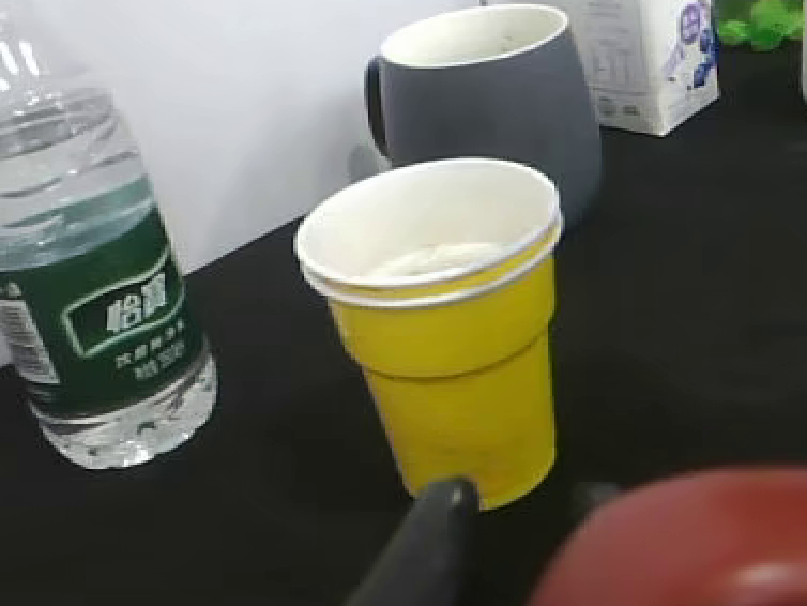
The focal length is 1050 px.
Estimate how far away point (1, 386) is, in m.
0.410
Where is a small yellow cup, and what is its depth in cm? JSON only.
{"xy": [469, 407], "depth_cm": 28.5}
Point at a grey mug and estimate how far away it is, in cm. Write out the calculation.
Position in the image: (480, 80)
Edge pixels: (382, 54), (595, 127)
Apparent size = √((595 − 382)² + (127 − 54)²) = 225 px
Actual size ≈ 9.5 cm
Depth = focal length × actual size ÷ apparent size = 1050 × 9.5 ÷ 225 = 44.3 cm
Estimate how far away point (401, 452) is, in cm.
30.5
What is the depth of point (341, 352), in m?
0.388
